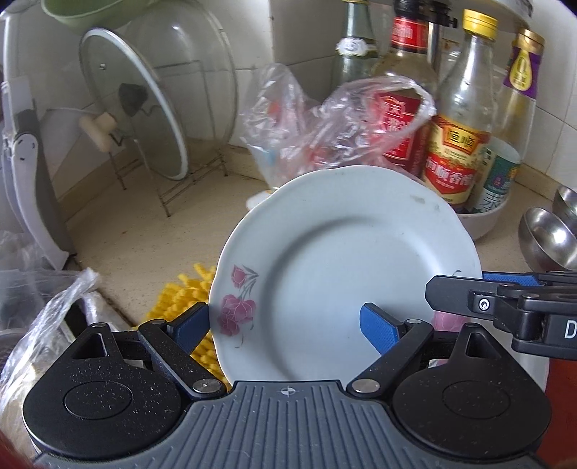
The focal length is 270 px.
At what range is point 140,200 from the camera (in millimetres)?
381

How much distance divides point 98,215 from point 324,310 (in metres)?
0.41

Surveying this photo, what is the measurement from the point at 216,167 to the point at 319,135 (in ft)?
0.81

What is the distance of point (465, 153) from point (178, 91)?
12.90 inches

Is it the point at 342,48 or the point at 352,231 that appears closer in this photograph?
the point at 352,231

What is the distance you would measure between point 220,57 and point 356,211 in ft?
0.80

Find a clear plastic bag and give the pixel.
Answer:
(335, 133)

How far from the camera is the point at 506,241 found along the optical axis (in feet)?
0.93

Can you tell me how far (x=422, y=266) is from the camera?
14.8 centimetres

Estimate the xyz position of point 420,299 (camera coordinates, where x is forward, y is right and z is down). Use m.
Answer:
(0.145, 0.079, 0.033)

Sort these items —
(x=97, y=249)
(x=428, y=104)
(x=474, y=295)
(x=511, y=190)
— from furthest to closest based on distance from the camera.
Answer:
(x=511, y=190) → (x=97, y=249) → (x=428, y=104) → (x=474, y=295)

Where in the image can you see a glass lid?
(144,108)

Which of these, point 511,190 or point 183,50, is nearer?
point 183,50

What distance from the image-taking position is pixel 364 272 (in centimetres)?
15.1

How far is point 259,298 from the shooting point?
14.6cm

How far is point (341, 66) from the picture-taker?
9.24 inches

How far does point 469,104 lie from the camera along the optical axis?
0.549 feet

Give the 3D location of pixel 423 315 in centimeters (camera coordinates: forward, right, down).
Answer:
(14.4, 8.1, 4.2)

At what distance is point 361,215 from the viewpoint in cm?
14.9
